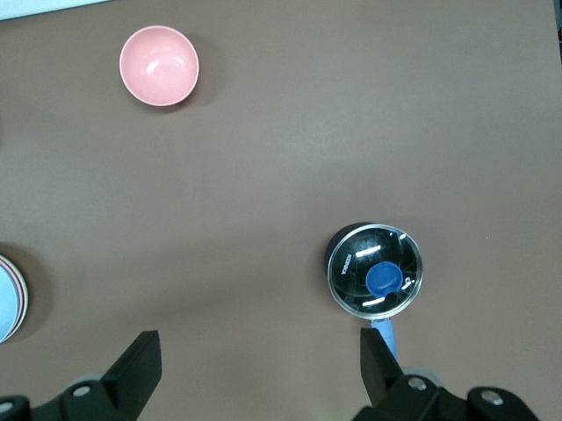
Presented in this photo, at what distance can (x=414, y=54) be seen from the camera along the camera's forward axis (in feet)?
2.111

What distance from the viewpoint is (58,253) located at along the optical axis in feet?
2.170

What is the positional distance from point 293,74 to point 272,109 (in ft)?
0.252

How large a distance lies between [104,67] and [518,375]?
1037mm

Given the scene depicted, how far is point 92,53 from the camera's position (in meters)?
0.630

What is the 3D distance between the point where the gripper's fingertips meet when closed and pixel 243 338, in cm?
56.3

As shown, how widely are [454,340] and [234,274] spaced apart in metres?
0.473

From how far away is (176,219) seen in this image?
66.5cm

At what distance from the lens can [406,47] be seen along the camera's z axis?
0.642 meters

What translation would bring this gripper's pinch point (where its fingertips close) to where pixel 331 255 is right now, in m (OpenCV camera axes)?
(0.094, 0.016, 0.424)

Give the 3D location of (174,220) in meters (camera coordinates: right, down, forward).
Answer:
(-0.213, 0.017, 0.665)

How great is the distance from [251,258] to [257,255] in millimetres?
13

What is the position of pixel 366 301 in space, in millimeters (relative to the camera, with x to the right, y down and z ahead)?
(146, 157, 596)

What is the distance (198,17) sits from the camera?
628mm

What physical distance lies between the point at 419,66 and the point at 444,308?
1.591ft

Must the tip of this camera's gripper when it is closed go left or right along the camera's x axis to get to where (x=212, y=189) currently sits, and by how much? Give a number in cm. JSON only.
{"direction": "left", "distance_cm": 12.7}

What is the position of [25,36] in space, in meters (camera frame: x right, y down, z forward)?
(-0.477, -0.325, 0.624)

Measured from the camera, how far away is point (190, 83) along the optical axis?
0.617 m

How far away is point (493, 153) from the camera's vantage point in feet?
2.182

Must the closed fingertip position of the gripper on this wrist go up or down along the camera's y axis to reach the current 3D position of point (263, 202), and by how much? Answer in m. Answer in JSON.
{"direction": "up", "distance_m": 0.079}

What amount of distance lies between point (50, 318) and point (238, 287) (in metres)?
0.381

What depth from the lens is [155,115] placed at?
64.4cm
